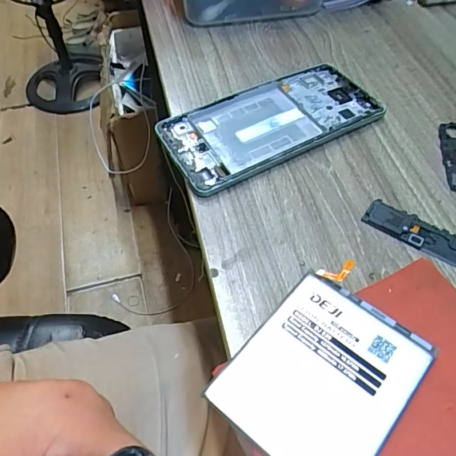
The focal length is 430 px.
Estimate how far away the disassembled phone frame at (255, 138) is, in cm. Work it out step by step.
Edge pixels: (173, 163), (353, 83)
Real span ≈ 14.2 cm
Span in the image = √((353 − 173)² + (163 − 83)²) = 197 px
Depth = focal length × real span / span in the image = 430 × 14.2 / 197 = 31.0 cm
